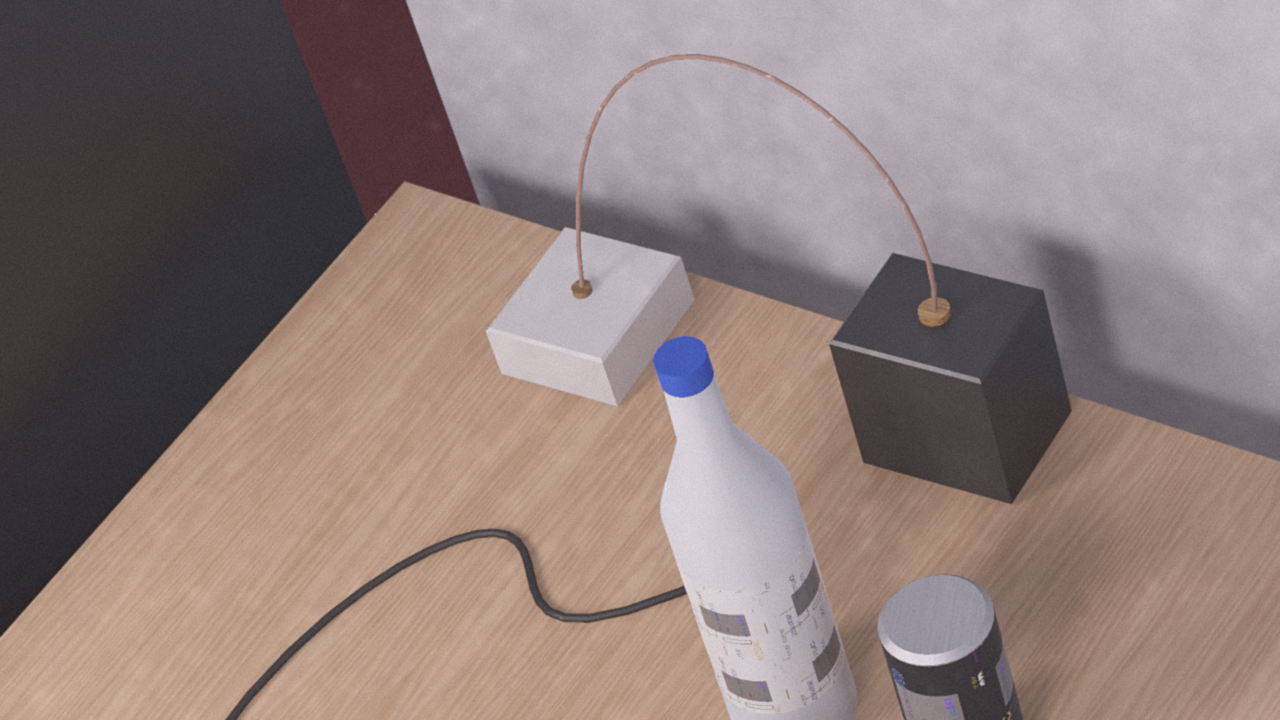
In this picture, how far from the camera is the surface at 1052,406? In m, please. Roughly is fine.
Answer: 2.5
How far away does the bottle near 747,557 sit from the point where this was shot? In m, please. Roughly is fine.
Answer: 2.3
What's the length of the vector from the surface at 246,636 to the bottle near 747,557? In m, please. Roughly is fine.
Answer: 0.4
Estimate the distance between the camera and the surface at 746,700. In m, please. Roughly is fine.
Answer: 2.4
